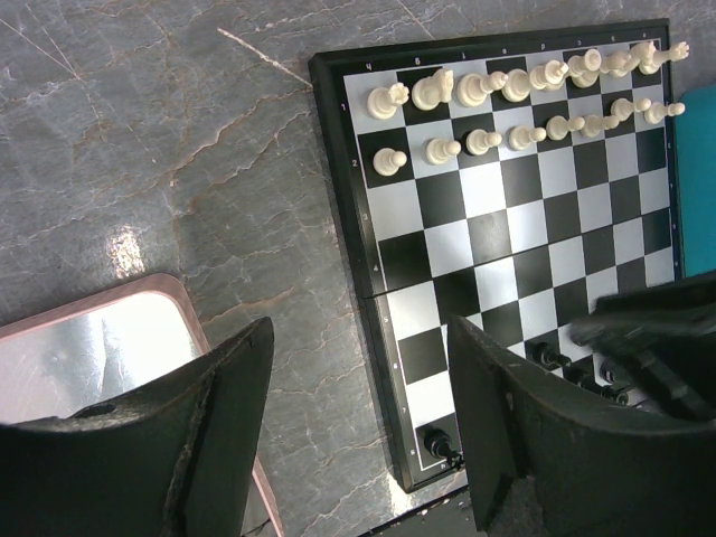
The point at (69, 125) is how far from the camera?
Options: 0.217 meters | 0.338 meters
0.217 meters
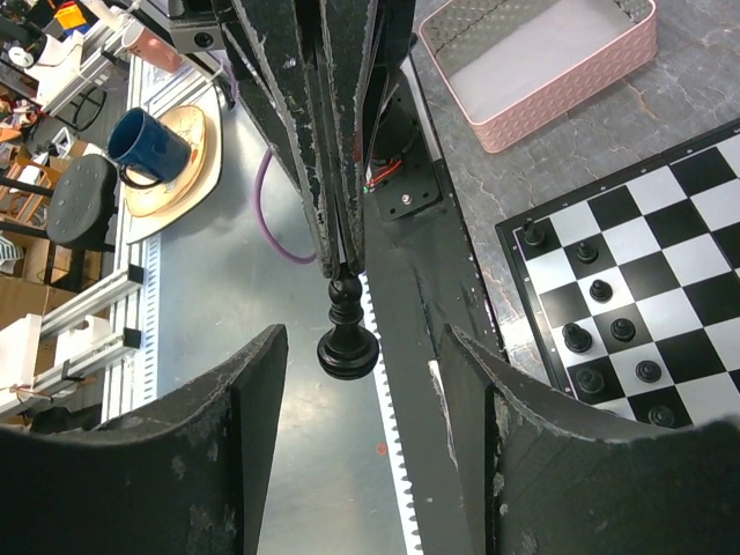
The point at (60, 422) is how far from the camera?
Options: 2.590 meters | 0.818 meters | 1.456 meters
0.818 meters
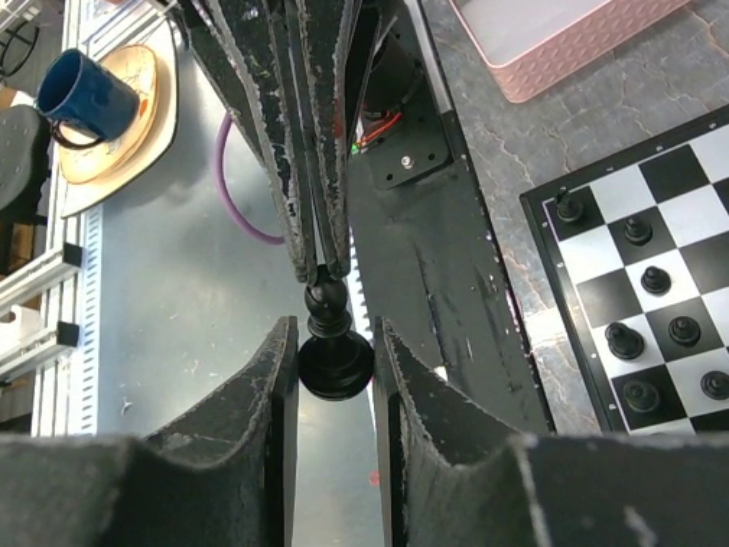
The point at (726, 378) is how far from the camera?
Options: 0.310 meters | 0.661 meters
0.310 meters
